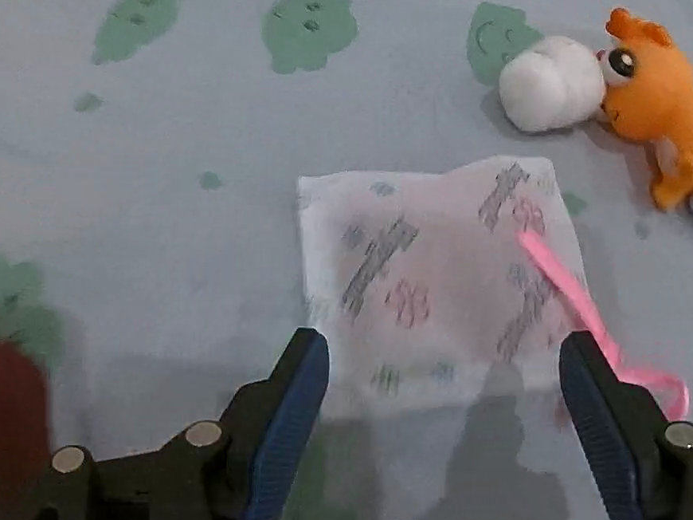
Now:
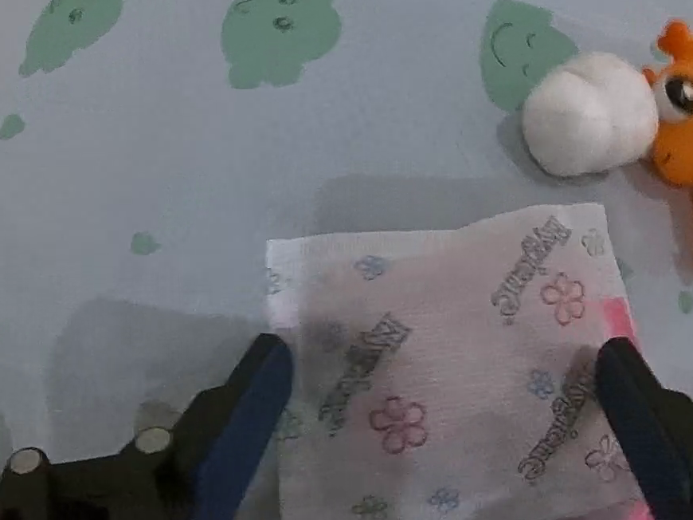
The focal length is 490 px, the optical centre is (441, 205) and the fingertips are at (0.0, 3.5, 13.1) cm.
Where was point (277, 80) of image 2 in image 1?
[309, 67]
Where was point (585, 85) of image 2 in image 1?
[543, 59]
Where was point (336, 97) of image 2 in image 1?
[355, 78]
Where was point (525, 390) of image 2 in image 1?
[504, 280]
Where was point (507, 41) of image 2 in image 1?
[489, 35]
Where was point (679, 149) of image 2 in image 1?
[625, 107]
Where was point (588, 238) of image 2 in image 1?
[542, 180]
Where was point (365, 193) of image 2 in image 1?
[377, 145]
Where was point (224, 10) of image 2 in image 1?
[263, 15]
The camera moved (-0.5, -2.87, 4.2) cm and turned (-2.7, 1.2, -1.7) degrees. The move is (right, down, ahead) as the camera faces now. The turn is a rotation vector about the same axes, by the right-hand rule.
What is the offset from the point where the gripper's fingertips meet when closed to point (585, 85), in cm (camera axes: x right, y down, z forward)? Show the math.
Same point in image 1: (543, 59)
Lens distortion: small
Corrected for the turn = (543, 59) rotated by (2.7, -1.2, 1.7) degrees = (538, 37)
Disparity in y = 37 - 85 = -48 px
Pixels from centre = 37 - 205 = -168 px
Depth = (focal length * move down - pixels from centre * move ahead) / disparity = (490 * (-2.87) - (-168) * 4.2) / (-48) = (-1406.3 - (-705.6)) / (-48) = -700.7 / (-48) = 14.6 cm
Right of the camera ≈ 4.6 cm
Down from the camera ≈ -3.8 cm
Offset = (right, down, depth) - fingertips = (4.6, -3.8, 14.6) - (0.0, 3.5, 13.1) = (4.6, -7.3, 1.5) cm
Between the fingers? no
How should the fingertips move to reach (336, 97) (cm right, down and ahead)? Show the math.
Same point in image 1: (355, 78)
Lens distortion: small
Corrected for the turn = (355, 78) rotated by (2.7, -1.2, 1.7) degrees = (347, 50)
Disparity in y = 50 - 97 = -47 px
Pixels from centre = 50 - 205 = -155 px
Depth = (focal length * move down - pixels from centre * move ahead) / disparity = (490 * (-2.87) - (-155) * 4.2) / (-47) = (-1406.3 - (-651)) / (-47) = -755.3 / (-47) = 16.1 cm
Right of the camera ≈ -3.6 cm
Down from the camera ≈ -3.7 cm
Offset = (right, down, depth) - fingertips = (-3.6, -3.7, 16.1) - (0.0, 3.5, 13.1) = (-3.6, -7.2, 3.0) cm
Between the fingers? no
